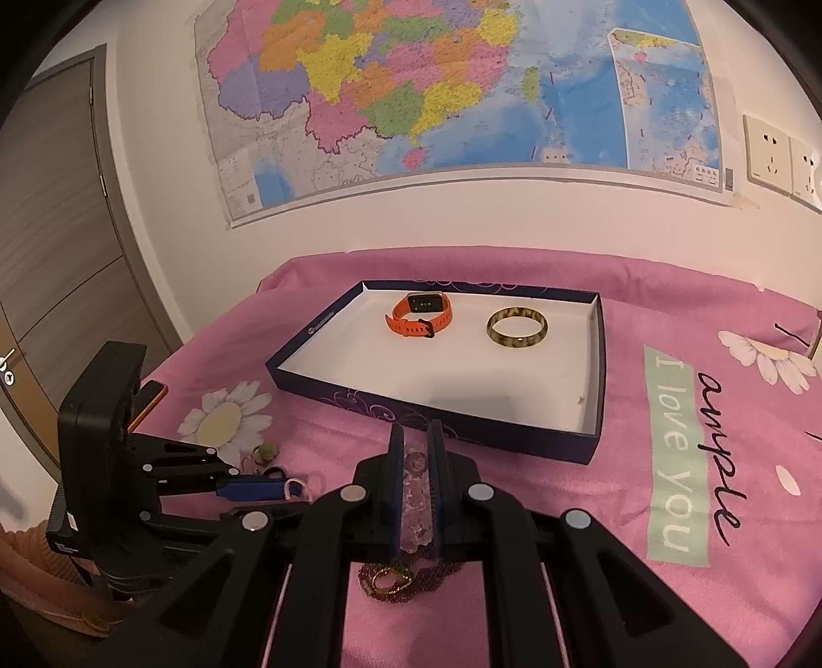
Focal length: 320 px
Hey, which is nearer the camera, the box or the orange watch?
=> box
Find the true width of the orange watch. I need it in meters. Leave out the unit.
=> 0.074
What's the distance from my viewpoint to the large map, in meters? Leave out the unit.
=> 0.347
